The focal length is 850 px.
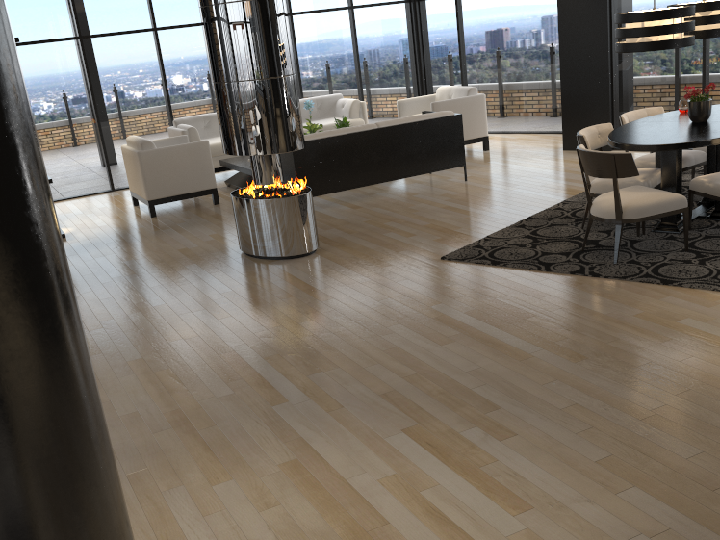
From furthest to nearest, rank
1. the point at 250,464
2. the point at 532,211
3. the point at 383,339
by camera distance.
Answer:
the point at 532,211 > the point at 383,339 > the point at 250,464

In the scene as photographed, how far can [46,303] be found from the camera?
2.11m

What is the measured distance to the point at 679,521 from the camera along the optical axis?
9.91 ft

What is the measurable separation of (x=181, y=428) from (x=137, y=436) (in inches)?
8.7

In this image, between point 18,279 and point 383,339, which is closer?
point 18,279

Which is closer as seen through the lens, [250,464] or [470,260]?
[250,464]

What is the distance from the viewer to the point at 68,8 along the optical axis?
1121cm

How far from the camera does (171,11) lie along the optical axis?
11.8 metres

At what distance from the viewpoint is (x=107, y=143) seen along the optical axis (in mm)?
11740

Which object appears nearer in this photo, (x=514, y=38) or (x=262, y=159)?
(x=262, y=159)

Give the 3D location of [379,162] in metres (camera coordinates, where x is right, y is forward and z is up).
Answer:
(0.21, 9.10, 1.14)

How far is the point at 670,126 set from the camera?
6776mm

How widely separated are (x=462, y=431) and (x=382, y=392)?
0.64 m

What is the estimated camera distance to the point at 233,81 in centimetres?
690

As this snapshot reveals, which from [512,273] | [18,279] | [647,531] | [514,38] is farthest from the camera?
[514,38]

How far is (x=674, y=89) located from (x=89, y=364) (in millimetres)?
8939

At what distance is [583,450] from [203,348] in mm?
2643

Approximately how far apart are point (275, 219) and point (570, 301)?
274cm

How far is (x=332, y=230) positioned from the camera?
8.07 metres

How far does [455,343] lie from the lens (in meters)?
4.95

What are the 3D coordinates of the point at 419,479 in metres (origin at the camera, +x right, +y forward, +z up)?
(0.25, 3.52, -0.88)

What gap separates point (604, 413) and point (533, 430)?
1.17 ft

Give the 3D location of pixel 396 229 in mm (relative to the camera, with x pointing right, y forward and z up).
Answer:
(332, 7808, 368)
